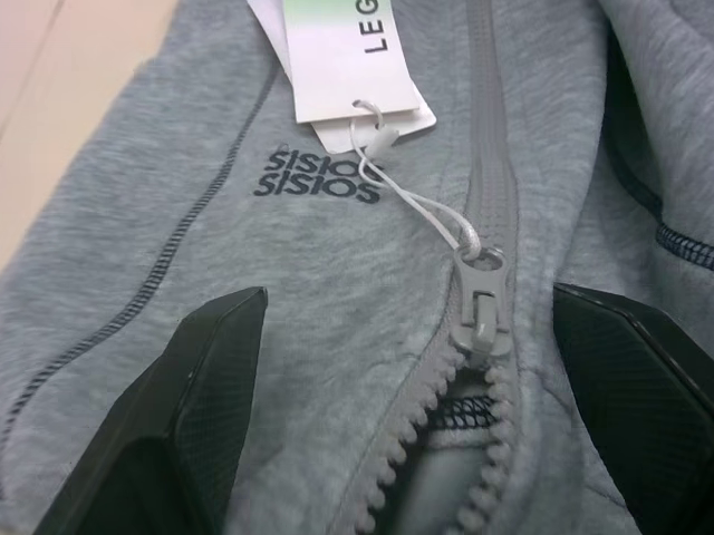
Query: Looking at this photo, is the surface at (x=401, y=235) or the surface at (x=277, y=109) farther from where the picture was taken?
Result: the surface at (x=277, y=109)
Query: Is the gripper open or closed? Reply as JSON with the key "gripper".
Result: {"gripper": "open"}
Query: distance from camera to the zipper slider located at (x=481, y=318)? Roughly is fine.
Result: approximately 9 cm
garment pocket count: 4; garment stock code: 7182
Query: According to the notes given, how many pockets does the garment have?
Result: The garment has 4 pockets.
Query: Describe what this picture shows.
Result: A grey zip-up garment with dark stitching, printed lettering and a white and green tag lies on a pale surface, with two dark gripper fingers on either side of its partly open zip.
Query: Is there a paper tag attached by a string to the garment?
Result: Yes, a tag hangs from a white string on the garment.
